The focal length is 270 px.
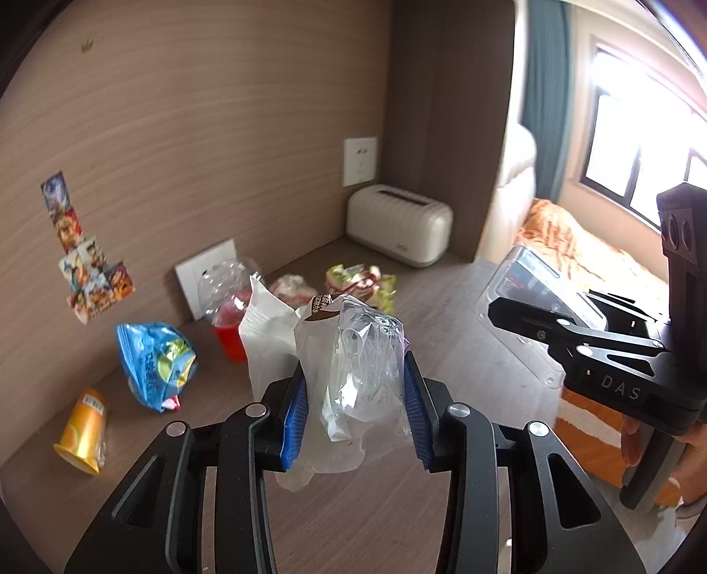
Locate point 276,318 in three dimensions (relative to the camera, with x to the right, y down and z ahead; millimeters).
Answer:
(-36, 11, 123)

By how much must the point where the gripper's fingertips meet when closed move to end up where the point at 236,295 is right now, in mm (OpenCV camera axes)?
(-112, -35, 111)

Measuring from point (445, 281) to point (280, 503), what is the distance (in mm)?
377

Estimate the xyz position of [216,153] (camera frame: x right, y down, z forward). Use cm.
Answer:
(-15.6, -16.1, 24.9)

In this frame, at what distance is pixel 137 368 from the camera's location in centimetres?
19.0

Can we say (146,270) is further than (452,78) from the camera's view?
No

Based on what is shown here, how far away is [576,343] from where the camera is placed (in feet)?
0.315

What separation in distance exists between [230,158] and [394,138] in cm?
31.5

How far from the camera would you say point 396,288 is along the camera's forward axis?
15.64 inches

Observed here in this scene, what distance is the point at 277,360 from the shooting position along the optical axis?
0.108 metres

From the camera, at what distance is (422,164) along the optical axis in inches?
17.40

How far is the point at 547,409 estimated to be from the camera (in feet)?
0.778

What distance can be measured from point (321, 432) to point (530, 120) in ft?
8.081

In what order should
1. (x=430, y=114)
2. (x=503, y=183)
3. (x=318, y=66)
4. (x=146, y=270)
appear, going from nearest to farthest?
1. (x=146, y=270)
2. (x=318, y=66)
3. (x=430, y=114)
4. (x=503, y=183)

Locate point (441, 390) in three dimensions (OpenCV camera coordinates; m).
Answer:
(0.031, 0.034, 0.090)

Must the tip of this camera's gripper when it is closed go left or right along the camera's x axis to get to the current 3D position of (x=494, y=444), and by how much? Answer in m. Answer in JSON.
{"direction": "right", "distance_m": 0.038}

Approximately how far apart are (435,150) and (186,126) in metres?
0.387

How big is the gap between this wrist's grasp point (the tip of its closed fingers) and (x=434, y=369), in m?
0.187

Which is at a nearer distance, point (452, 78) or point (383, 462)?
point (383, 462)

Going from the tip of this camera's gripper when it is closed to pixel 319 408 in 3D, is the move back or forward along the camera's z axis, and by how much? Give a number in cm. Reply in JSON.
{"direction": "back", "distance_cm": 4.1}

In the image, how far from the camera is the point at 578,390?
8.2 cm

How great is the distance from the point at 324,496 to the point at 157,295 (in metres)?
0.284

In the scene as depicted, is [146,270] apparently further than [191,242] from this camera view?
No

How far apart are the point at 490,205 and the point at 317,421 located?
43.9 cm

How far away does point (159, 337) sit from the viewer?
21.8cm

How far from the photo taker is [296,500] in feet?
0.565

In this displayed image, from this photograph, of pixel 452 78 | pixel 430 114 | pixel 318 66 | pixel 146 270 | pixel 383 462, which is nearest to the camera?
pixel 383 462
